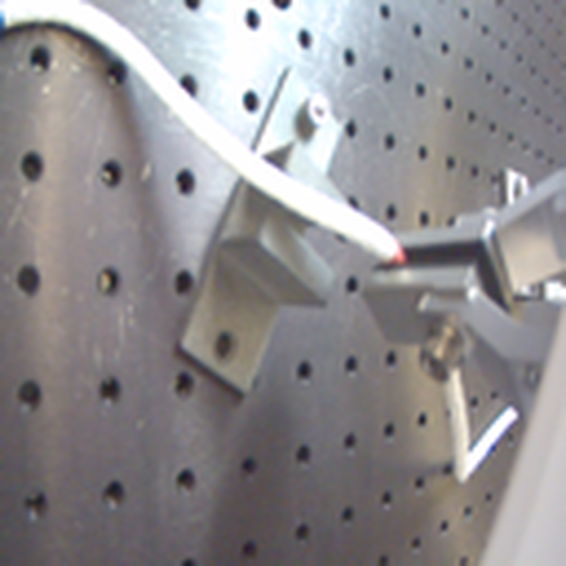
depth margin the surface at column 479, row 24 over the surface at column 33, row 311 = 6 inches
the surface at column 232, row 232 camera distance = 6 inches
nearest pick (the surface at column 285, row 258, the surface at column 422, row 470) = The surface at column 285, row 258
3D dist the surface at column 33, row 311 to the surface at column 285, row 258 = 3 inches
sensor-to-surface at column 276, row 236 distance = 5 inches
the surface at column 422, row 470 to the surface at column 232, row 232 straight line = 5 inches
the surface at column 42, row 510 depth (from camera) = 5 inches
